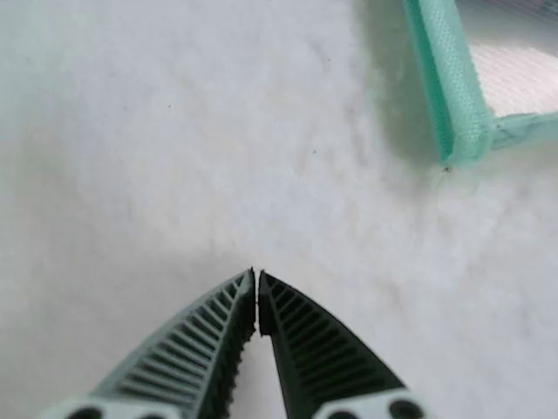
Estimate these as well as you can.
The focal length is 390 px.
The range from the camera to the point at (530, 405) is 5.9 inches.
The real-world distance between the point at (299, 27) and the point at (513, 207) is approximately 5.1 inches.
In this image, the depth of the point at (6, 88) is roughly 8.1 inches.
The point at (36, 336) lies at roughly 7.0 inches from the camera.
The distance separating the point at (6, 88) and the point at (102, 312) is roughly 5.1 inches.
